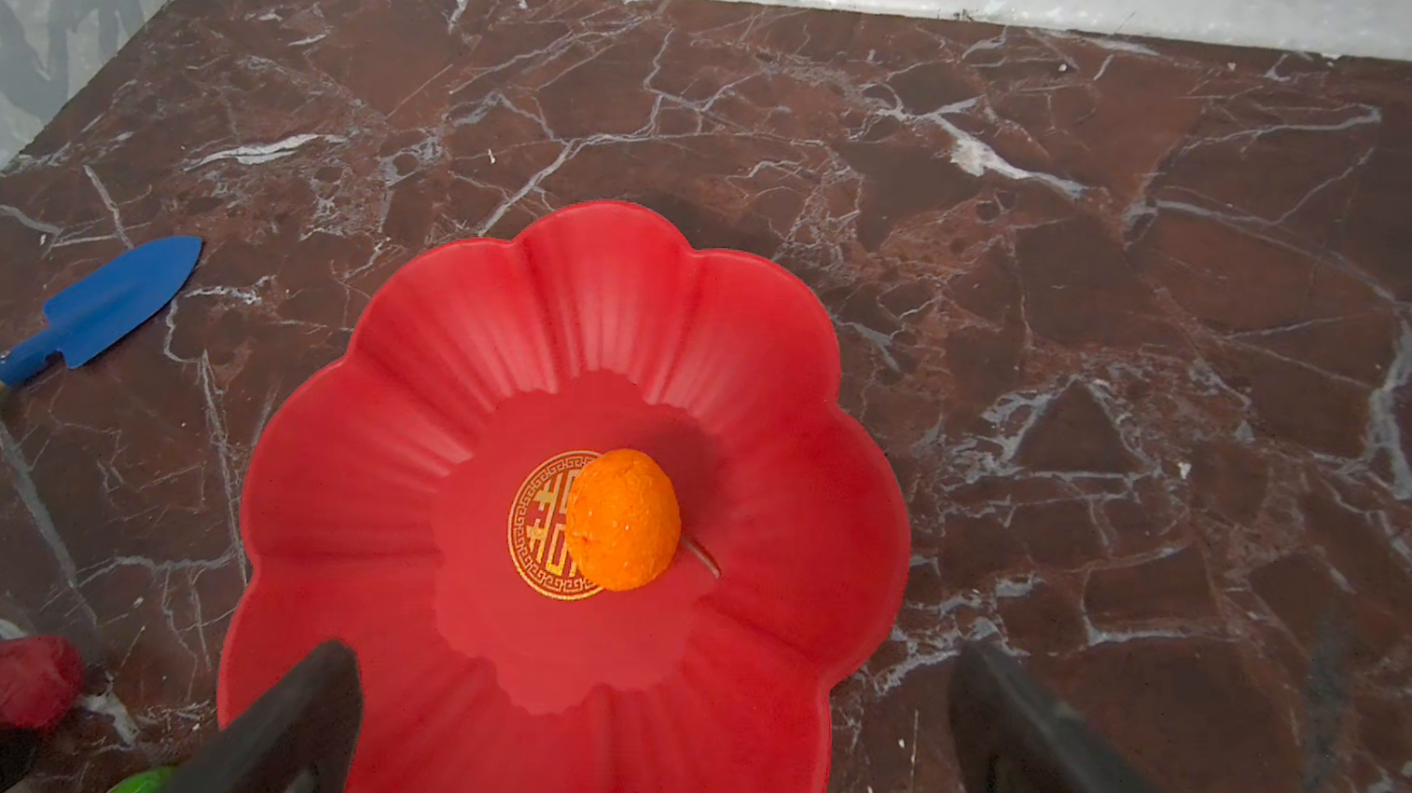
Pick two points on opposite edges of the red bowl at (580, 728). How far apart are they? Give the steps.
Physical size ≈ 24.9 cm
Edge pixels: (242, 534), (908, 534)
Apparent size = 908 - 242 = 666 px
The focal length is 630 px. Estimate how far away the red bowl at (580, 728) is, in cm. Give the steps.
Depth = focal length · physical size / apparent size = 630 · 24.9 / 666 = 23.6 cm
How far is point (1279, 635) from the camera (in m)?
0.221
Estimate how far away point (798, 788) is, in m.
0.184
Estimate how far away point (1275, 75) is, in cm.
32.9
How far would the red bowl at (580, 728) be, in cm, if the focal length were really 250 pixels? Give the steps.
Depth = focal length · physical size / apparent size = 250 · 24.9 / 666 = 9.3 cm
